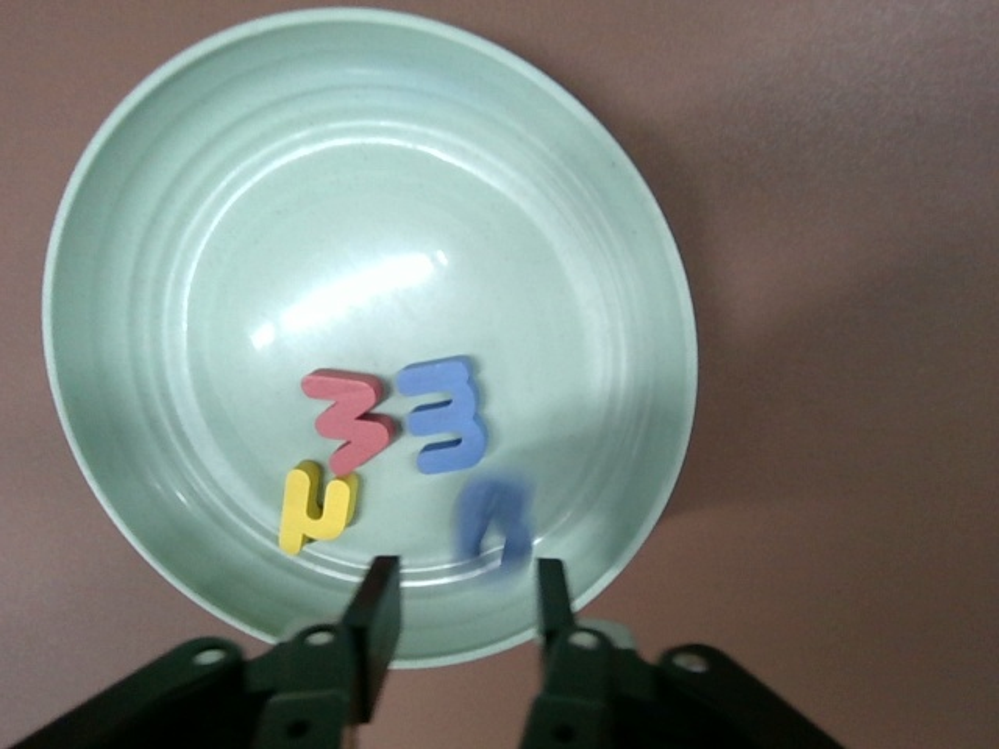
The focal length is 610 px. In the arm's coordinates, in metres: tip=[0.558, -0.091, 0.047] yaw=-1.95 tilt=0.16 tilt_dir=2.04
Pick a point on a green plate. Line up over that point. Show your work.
Green plate: at (359, 191)
Where the gripper would land: (488, 533)
Gap right in the image ≈ -0.037 m
Gap up in the image ≈ 0.114 m
Image right, in the arm's axes = (cos(yaw), sin(yaw)) = (cos(-1.95), sin(-1.95)) = (-0.370, -0.929)
Image up, in the arm's axes = (-sin(yaw), cos(yaw)) = (0.929, -0.370)
Move = gap right · image right + gap up · image up = -0.037 · (-0.370, -0.929) + 0.114 · (0.929, -0.370) = (0.120, -0.008) m
Target = tip + move = (0.558, -0.091) + (0.120, -0.008) = (0.678, -0.099) m
Length of the move = √(0.120² + (-0.008)²) = 0.120 m
Already lined up (within 0.02 m)? 0.120 ≥ 0.02, so no
